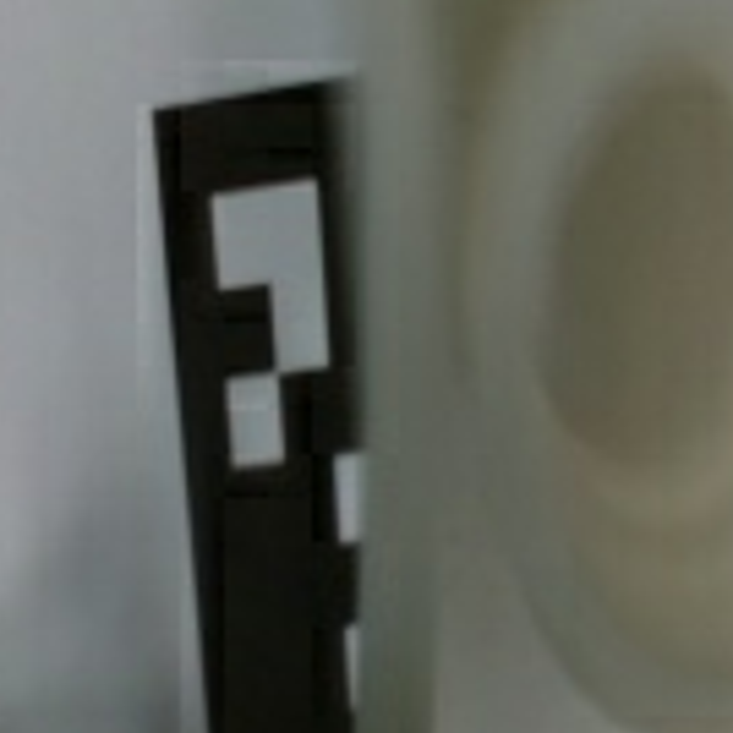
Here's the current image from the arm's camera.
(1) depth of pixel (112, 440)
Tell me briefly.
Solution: 3.9 inches.
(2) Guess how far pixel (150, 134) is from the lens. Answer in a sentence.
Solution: Its depth is about 3.7 inches.
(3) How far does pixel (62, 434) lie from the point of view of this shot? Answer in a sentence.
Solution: That's 3.9 inches.
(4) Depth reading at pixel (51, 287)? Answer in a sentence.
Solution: I'd estimate 3.8 inches.
